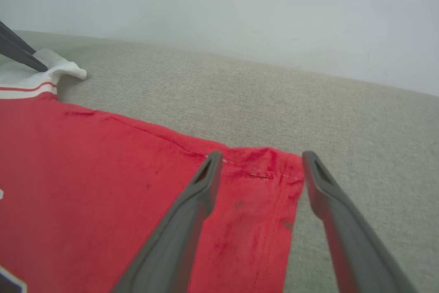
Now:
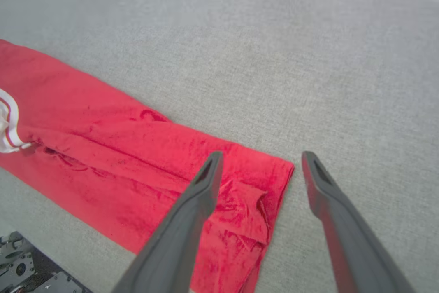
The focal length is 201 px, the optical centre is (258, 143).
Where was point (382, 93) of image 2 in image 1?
[357, 185]
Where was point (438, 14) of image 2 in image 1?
[385, 94]
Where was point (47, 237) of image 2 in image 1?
out of view
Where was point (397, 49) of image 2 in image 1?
[359, 132]
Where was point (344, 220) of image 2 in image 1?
on the gripper
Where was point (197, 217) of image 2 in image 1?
on the gripper
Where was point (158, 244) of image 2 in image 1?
on the gripper
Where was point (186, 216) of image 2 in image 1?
on the gripper
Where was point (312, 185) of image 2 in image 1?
on the gripper
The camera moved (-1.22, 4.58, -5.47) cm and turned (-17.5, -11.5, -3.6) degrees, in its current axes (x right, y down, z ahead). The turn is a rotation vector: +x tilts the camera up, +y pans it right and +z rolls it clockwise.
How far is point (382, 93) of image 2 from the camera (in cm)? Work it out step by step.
Match in image 1: (357, 185)
Lens distortion: small
With the camera's turn undone = (357, 185) rotated by (17.5, 11.5, 3.6) degrees = (409, 132)
Parallax in y = 132 - 93 = 39 px
Pixels from centre = 132 - 143 = -11 px
Depth = (focal length * move down - pixels from centre * move ahead) / parallax = (201 * 4.58 - (-11) * (-5.47)) / 39 = (920.58 - 60.17) / 39 = 860.41 / 39 = 22.1 cm
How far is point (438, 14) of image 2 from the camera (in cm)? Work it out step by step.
Match in image 1: (385, 94)
Lens distortion: too large to triangulate
Depth ~ 26.1 cm
